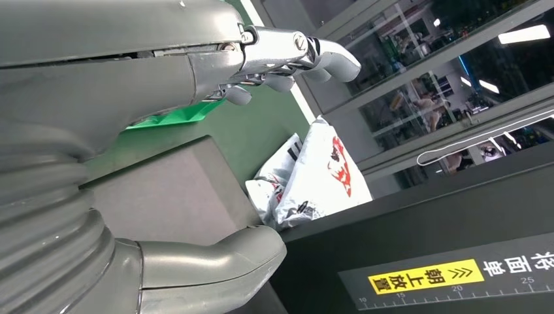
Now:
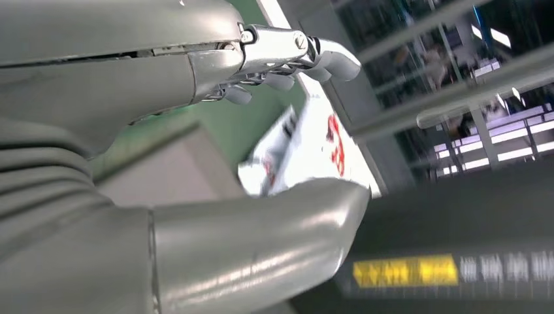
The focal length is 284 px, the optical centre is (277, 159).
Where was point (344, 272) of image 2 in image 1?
[360, 279]
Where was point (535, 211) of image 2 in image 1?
out of view
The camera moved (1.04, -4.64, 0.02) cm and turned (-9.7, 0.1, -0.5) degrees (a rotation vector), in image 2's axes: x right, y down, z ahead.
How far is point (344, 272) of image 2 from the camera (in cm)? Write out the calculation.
In image 1: (360, 279)
Lens distortion: small
Corrected for the turn = (360, 279) rotated by (9.7, -0.1, 0.5) degrees = (354, 226)
Disparity in y = 226 - 272 = -46 px
Pixels from centre = 226 - 159 = 67 px
Depth = (focal length × move down - pixels from centre × move ahead) / disparity = (284 × (-4.64) - 67 × 0.02) / (-46) = (-1317.76 - 1.34) / (-46) = -1319.1 / (-46) = 28.7 cm
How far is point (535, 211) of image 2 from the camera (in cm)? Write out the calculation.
In image 1: out of view, so can't triangulate
Estimated depth ≈ 18.8 cm
